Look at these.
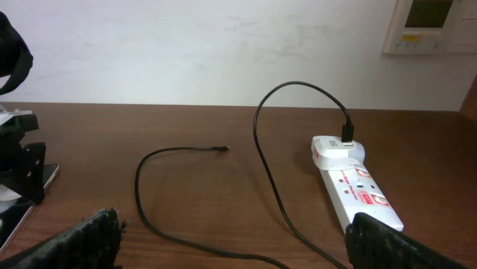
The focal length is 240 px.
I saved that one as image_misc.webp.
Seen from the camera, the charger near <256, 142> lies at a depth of 477 millimeters.
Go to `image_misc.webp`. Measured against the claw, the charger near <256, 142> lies right.
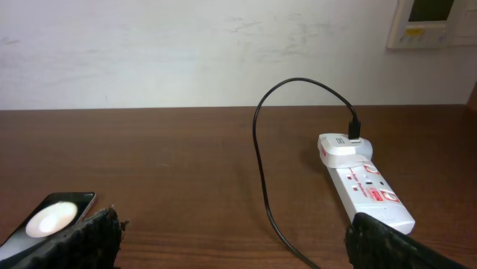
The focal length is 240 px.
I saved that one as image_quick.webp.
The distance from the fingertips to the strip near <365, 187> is 287 millimeters.
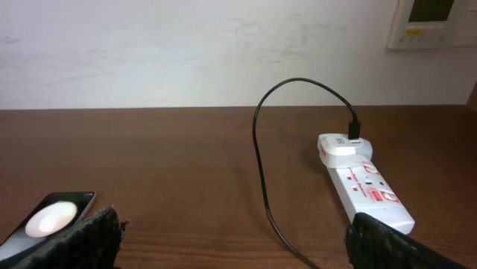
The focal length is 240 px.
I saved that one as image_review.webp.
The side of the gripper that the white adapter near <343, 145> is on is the right.
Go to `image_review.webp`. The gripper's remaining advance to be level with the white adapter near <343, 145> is 242 millimeters.
